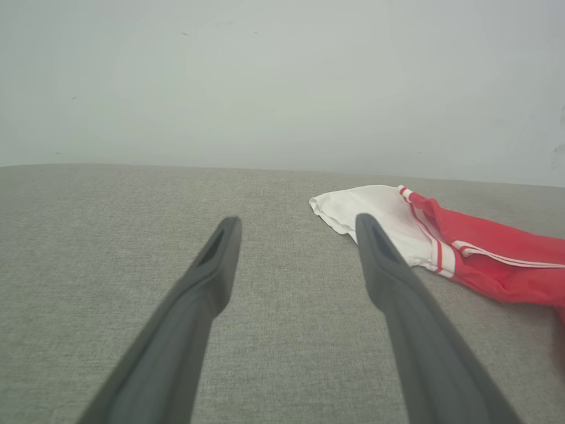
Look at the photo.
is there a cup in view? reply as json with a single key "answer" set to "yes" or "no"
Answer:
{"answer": "no"}
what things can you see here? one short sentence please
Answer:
a red and white piece of fabric lies on a grey surface in front of a pale wall, with two dark gripper fingers in the foreground.
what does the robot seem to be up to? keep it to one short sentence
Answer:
it looks like it's about to handle the cloth item, maybe to pick it up or fold it.
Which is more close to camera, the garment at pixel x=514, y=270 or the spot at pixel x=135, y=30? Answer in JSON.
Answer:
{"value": "garment at pixel x=514, y=270"}
